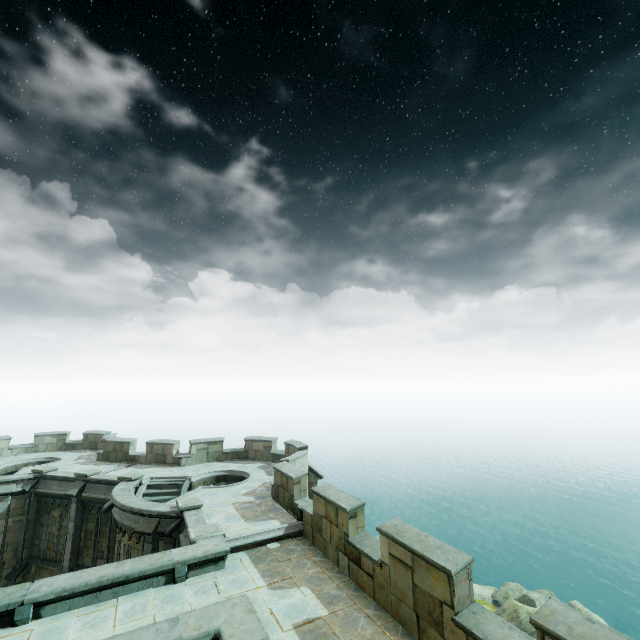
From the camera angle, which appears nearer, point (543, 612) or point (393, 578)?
point (543, 612)

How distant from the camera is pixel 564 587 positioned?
4297 centimetres

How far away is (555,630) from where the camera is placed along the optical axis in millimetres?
4691

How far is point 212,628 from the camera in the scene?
6480 mm

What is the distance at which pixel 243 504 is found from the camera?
14.0 metres

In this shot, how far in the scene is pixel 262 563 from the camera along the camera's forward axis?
9.94 m

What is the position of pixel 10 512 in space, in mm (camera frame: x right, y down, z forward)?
(-17727, 11026, 18328)

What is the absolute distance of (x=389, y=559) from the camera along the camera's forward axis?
307 inches

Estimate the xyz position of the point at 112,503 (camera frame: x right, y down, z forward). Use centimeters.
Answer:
(-990, 876, 1527)

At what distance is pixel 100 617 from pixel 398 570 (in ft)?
23.8

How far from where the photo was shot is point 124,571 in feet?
28.1

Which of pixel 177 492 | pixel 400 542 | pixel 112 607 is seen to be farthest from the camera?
pixel 177 492

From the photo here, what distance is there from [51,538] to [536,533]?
81660mm

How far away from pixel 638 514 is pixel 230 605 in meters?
102

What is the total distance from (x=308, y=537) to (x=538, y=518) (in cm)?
8444

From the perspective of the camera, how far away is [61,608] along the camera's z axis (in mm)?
7867

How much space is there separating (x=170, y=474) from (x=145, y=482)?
1468mm

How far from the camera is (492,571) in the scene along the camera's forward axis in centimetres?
4784

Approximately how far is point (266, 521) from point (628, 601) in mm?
61836

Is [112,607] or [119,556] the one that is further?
[119,556]

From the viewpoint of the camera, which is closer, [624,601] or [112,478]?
[112,478]

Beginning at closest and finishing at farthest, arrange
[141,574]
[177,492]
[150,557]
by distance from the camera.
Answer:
[141,574] → [150,557] → [177,492]

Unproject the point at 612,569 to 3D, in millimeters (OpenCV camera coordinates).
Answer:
(50445, 43029, 55188)
